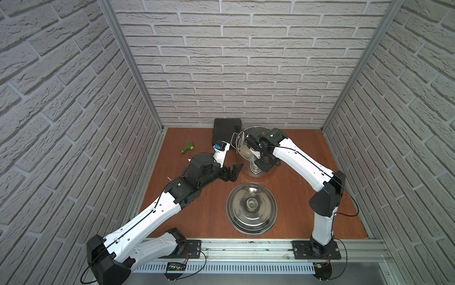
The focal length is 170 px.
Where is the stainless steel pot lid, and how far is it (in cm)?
(252, 207), 85.8 cm
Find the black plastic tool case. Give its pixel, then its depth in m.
(223, 129), 1.153 m
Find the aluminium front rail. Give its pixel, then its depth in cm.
(254, 250), 76.7 cm
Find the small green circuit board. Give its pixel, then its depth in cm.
(170, 265), 73.6 cm
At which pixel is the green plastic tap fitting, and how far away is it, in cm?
(190, 146), 110.7 cm
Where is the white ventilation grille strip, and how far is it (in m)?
(152, 267), 0.715 m
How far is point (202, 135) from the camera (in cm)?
119.6
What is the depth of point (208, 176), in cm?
54.8
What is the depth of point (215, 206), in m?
0.880
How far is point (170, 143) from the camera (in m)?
1.143
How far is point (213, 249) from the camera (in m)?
0.770
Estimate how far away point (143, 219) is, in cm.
44.0
